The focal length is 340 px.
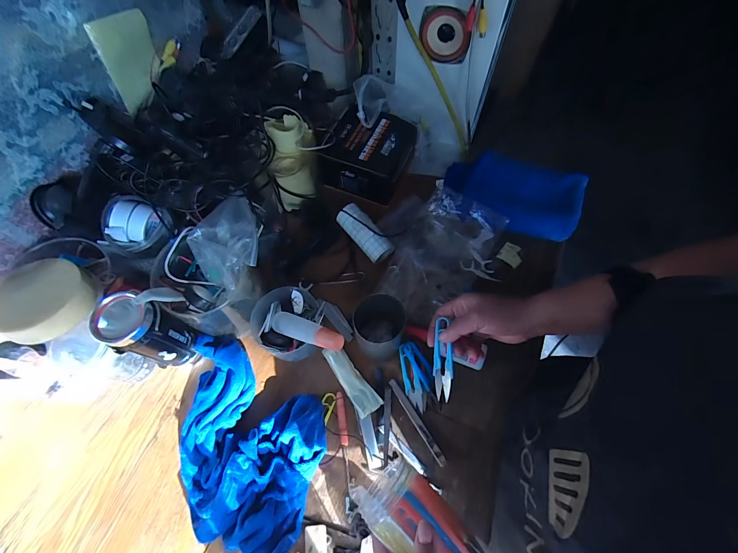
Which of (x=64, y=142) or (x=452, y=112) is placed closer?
(x=64, y=142)

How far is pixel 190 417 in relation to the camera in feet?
1.48

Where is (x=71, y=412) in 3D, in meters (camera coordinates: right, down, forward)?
(-0.417, 0.192, 0.477)

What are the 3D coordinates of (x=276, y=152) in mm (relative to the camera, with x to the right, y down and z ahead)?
(-154, -205, 564)

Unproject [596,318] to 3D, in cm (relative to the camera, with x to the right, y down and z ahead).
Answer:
(23.0, 4.3, 34.4)

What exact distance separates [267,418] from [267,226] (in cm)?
29.0

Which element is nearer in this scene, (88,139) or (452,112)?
(88,139)

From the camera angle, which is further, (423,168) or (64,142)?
(423,168)

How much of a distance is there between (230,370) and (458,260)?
0.38m

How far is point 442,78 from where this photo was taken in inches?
21.80

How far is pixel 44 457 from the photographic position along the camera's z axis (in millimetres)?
453

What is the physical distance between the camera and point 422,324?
20.66 inches

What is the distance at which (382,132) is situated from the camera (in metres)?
0.59

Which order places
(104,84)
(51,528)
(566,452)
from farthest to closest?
(104,84) → (51,528) → (566,452)

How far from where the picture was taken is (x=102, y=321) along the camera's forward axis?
0.37 m

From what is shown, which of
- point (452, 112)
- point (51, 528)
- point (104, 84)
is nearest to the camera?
point (51, 528)

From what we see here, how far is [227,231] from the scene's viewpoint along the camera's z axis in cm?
45.6

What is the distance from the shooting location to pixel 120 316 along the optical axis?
0.39m

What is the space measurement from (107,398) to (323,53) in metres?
0.65

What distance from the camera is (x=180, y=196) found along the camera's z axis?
505 mm

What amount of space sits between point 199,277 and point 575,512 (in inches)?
18.70

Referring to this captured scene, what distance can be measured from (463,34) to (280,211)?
372 mm

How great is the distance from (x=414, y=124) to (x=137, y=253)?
478 mm
